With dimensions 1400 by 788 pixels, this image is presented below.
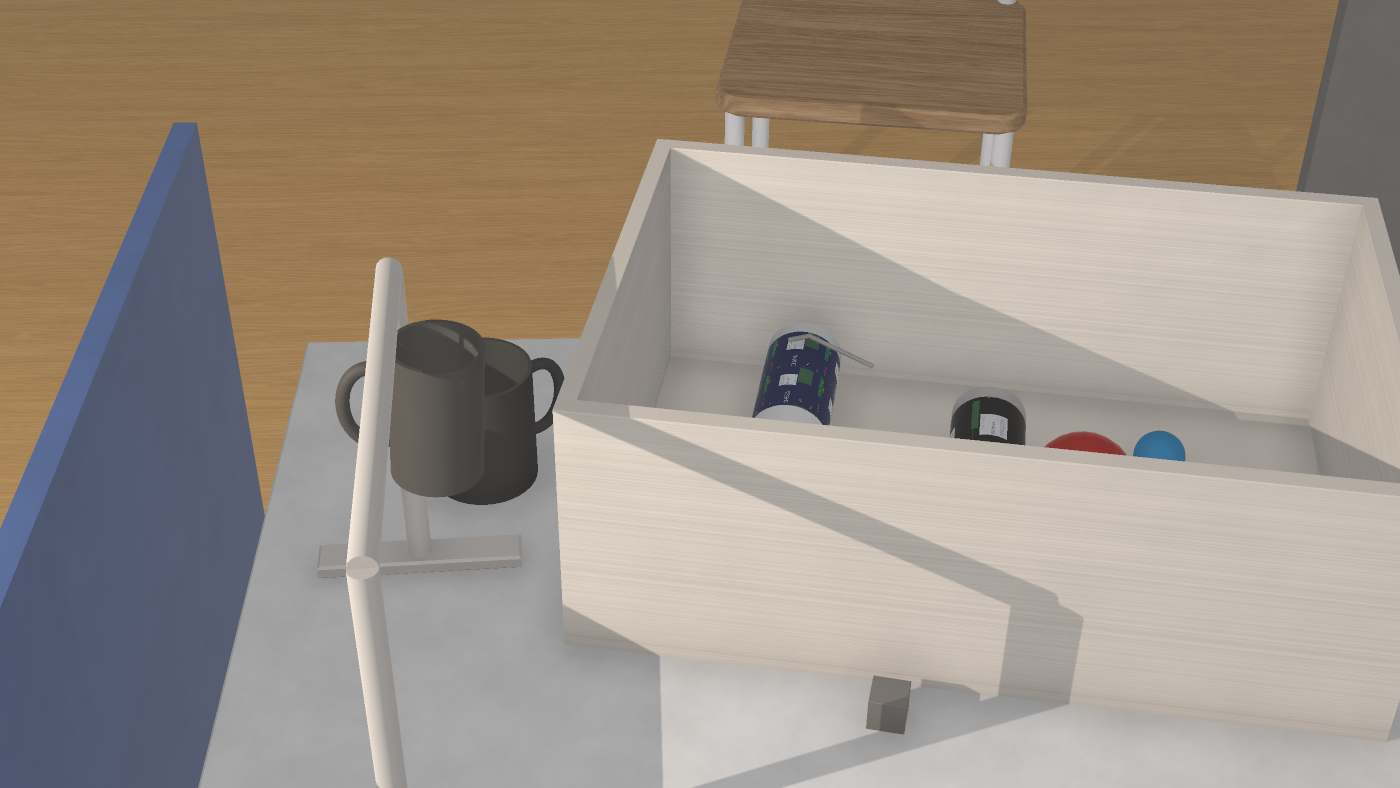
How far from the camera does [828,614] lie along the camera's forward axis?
131.4 centimetres

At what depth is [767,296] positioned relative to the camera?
1.63 m

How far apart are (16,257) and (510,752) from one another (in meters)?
2.12

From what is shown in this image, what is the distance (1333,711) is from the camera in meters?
1.29

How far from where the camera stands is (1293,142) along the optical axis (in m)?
3.44

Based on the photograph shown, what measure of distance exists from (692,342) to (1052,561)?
511 mm

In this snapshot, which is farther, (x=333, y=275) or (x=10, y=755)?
(x=333, y=275)

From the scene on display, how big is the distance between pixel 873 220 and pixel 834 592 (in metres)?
0.40

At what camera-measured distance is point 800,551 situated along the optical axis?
1.28 metres

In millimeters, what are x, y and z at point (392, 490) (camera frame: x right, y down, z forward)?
(-258, 81, 1524)

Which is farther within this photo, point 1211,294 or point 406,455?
point 1211,294

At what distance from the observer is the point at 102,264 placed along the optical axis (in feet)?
10.05

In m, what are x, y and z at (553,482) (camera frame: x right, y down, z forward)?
(-0.123, 0.075, 1.534)

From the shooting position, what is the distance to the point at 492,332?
2903mm

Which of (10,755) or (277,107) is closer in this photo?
(10,755)

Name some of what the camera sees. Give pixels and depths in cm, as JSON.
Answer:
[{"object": "mug", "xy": [431, 408], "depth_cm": 123.8}]

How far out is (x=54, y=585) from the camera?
117.6 cm

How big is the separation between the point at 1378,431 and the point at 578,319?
5.696 feet
